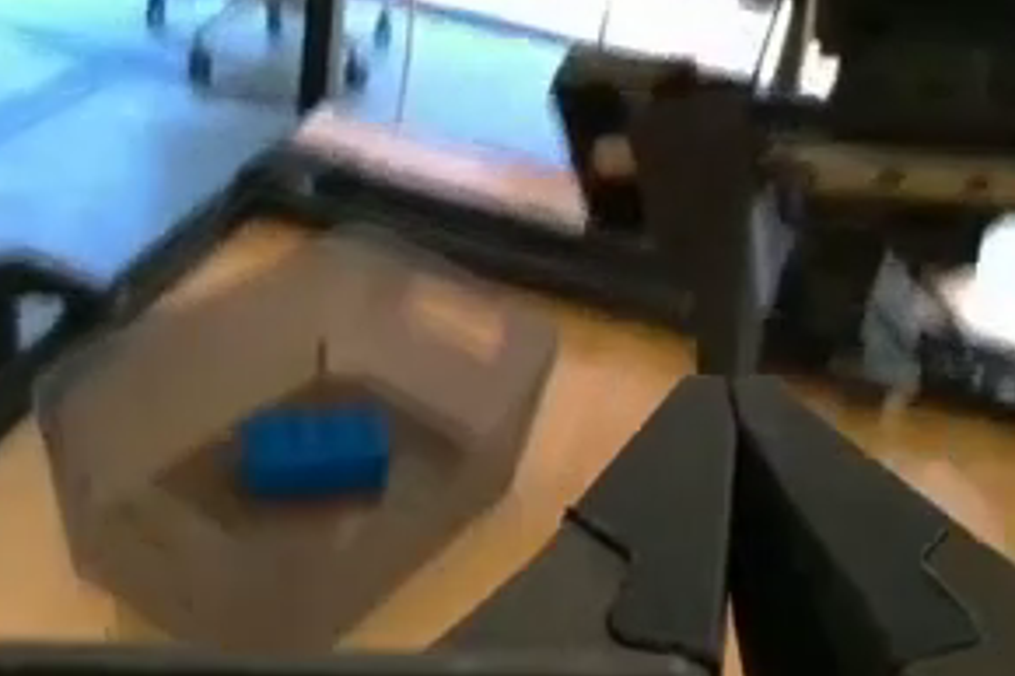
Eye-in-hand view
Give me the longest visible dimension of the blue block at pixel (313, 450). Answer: 7.0 cm.
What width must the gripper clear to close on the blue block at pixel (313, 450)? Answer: 4.0 cm.
